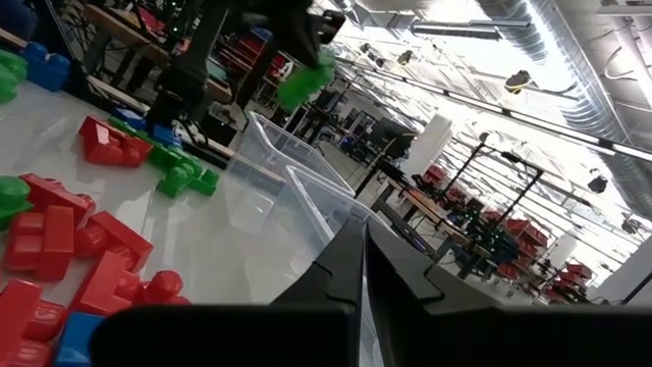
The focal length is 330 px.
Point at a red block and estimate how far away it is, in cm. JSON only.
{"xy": [105, 234], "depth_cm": 31.2}
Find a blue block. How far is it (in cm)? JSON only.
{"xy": [48, 71], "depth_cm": 55.9}
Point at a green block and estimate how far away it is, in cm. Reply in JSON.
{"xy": [14, 189], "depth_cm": 28.3}
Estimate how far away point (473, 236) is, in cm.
366.7
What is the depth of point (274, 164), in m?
0.50
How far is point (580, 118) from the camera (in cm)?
390.0
